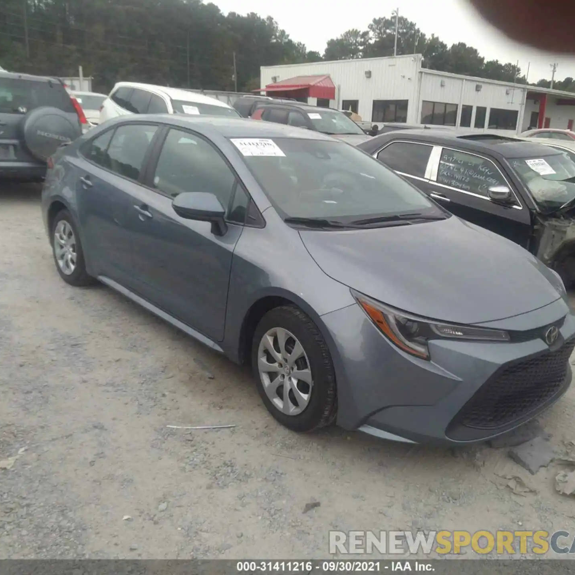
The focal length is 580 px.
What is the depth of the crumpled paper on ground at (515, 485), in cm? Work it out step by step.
Opposite edges: (500, 476), (533, 494)
Real size ≈ 18.8 cm
Size in the image = √((533 - 500)² + (494 - 476)²) = 38 px
Depth = focal length × real size / size in the image = 580 × 18.8 / 38 = 286.9 cm
